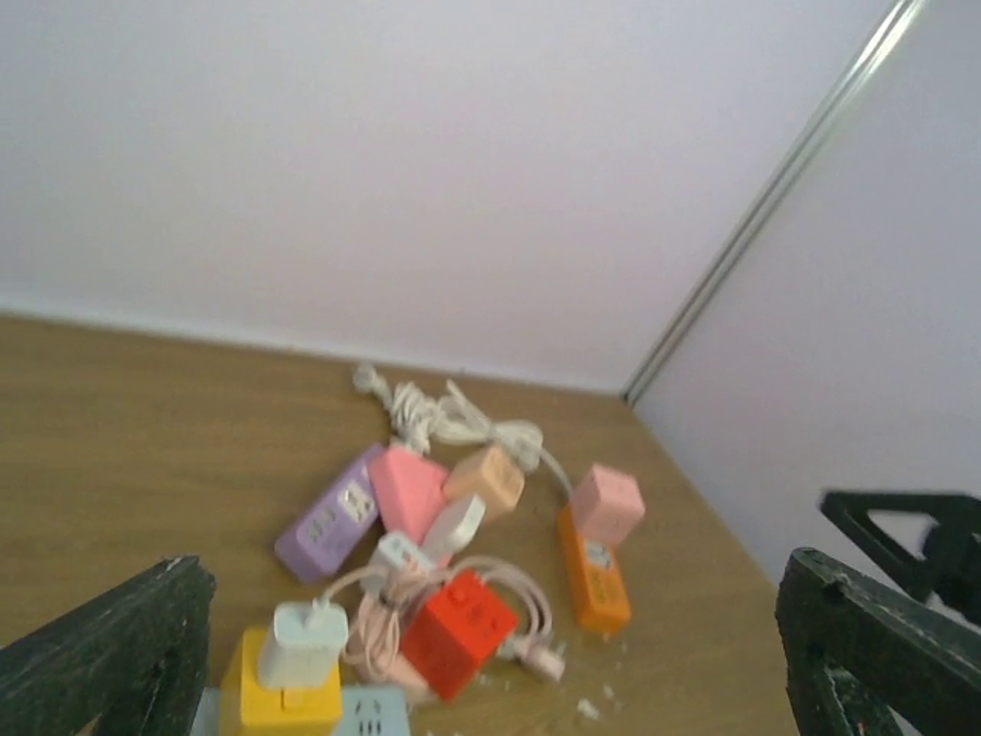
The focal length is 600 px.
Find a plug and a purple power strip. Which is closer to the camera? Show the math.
Plug: pixel (304, 643), depth ≈ 33.2 cm
Purple power strip: pixel (318, 543), depth ≈ 50.3 cm
Depths: 33.2 < 50.3
Answer: plug
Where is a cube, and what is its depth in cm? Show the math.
Pixel: (607, 505)
Edges: (583, 536), (630, 475)
Span in pixels = √((630 − 583)² + (536 − 475)²) = 77 px
Real span ≈ 9.0 cm
Distance = focal length × real span / span in pixels = 600 × 9.0 / 77 = 70.1 cm
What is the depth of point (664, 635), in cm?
65.6
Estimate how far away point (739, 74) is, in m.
0.798
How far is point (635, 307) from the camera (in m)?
1.018
